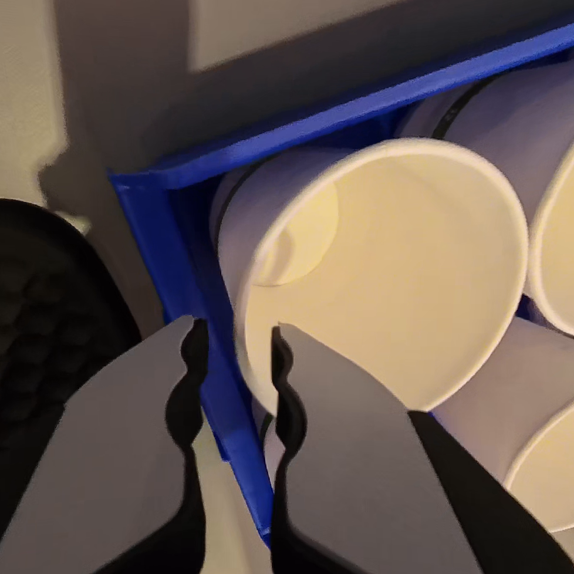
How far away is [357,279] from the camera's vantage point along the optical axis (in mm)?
210

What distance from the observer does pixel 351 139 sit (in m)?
0.232

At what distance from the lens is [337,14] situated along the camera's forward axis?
0.216 m

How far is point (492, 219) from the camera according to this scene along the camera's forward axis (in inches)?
5.71

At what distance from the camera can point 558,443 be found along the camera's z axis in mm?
228

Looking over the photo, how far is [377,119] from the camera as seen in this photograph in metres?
0.233

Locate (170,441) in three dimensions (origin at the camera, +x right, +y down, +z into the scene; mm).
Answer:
(-21, 28, 80)

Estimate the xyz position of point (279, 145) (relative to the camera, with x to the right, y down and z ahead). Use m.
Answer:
(-0.003, -0.032, 0.121)

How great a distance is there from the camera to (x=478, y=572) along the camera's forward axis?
0.062 meters

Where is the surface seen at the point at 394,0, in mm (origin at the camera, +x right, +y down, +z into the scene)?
(41, -113, 223)

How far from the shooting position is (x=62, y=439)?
78 mm

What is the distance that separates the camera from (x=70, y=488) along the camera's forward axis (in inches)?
2.67
